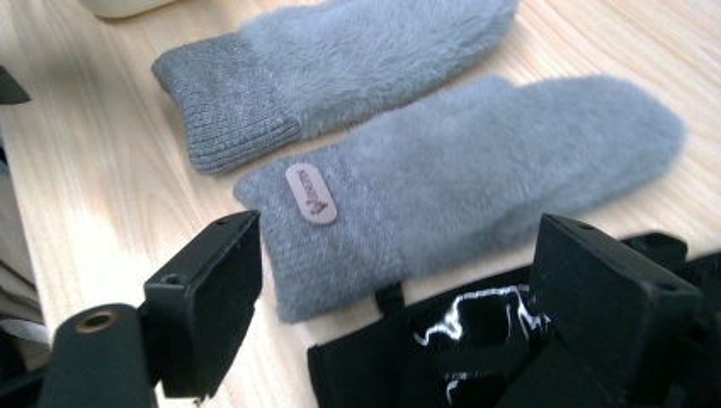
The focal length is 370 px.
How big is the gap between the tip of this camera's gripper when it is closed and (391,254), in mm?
53

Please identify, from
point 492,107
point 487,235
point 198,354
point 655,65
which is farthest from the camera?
point 655,65

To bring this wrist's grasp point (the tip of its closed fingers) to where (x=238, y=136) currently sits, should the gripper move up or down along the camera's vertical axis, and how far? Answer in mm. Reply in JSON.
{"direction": "up", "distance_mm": 42}

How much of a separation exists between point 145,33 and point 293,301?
0.24 m

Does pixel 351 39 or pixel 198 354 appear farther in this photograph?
pixel 351 39

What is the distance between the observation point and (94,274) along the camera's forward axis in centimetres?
19.5

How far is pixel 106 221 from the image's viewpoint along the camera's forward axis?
0.21 meters

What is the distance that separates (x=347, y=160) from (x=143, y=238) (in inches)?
4.77

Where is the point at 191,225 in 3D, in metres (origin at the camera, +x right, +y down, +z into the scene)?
(-0.094, 0.012, 0.204)

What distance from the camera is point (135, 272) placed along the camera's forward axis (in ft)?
0.64

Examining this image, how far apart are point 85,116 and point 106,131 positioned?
0.071 feet

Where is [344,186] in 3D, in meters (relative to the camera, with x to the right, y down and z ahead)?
(-0.007, -0.008, 0.177)

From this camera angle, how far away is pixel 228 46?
221 millimetres

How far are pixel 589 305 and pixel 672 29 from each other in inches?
11.18

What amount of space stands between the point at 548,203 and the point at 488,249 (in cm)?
3.7

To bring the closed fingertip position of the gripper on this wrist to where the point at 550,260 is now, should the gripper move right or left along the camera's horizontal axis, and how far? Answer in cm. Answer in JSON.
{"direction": "right", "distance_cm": 3.6}

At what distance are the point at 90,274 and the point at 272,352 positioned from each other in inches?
4.26

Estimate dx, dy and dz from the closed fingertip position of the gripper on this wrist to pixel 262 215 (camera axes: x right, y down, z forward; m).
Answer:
(-0.052, -0.002, 0.051)

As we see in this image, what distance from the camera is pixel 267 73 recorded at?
0.692ft

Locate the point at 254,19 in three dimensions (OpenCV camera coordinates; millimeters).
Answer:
(-67, -117, 233)

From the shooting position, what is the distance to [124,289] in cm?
19.1

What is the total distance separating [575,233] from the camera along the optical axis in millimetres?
79

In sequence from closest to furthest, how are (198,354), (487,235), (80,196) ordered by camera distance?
(198,354) < (487,235) < (80,196)

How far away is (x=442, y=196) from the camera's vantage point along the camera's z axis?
0.554ft

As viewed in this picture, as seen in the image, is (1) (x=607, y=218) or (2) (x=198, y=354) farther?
(1) (x=607, y=218)

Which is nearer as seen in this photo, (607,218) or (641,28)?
(607,218)

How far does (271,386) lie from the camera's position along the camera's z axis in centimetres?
16.9
